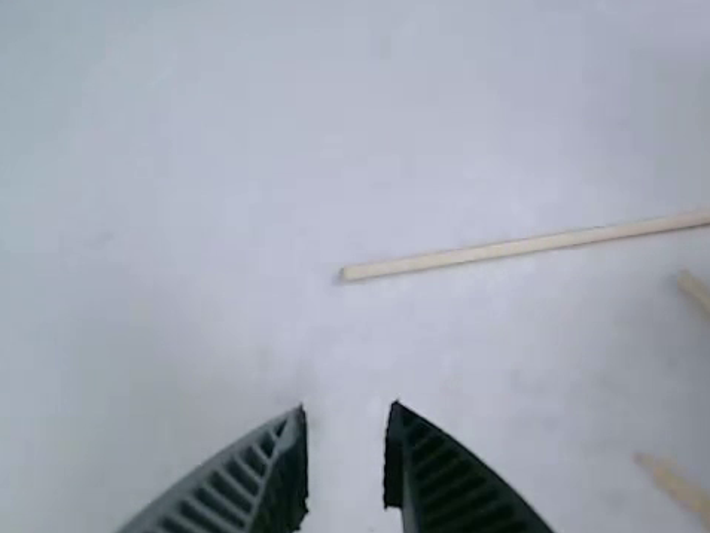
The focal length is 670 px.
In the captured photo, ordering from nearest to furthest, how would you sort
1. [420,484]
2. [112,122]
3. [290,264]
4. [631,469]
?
[420,484]
[631,469]
[290,264]
[112,122]

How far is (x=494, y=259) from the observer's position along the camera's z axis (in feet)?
0.830

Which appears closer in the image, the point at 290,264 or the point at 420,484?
the point at 420,484

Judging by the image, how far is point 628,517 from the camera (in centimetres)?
19.3

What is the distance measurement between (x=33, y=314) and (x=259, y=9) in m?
0.203

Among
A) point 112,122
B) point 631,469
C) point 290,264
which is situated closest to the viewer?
point 631,469

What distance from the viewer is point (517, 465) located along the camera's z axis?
0.207 m

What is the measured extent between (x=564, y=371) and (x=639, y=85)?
0.142m

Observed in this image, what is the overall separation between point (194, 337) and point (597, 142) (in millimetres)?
180

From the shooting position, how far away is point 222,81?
0.340 meters

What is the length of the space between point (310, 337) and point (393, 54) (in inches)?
6.27

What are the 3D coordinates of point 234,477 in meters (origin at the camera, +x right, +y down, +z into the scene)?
(-0.020, 0.034, 0.108)

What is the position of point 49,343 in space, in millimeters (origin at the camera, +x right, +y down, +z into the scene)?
(-120, 30, 261)

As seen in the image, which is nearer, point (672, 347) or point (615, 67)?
point (672, 347)

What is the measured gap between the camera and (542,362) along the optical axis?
0.740 ft

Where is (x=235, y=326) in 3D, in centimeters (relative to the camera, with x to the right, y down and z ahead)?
(-4.5, 2.3, 25.3)

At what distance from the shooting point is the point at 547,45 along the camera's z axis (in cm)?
31.9

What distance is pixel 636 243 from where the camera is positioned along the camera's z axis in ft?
0.811

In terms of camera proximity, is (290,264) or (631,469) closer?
(631,469)

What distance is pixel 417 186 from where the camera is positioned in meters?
0.280

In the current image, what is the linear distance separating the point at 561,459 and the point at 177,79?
25.9 cm

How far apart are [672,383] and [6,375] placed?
0.238 meters

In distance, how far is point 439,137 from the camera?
0.967ft
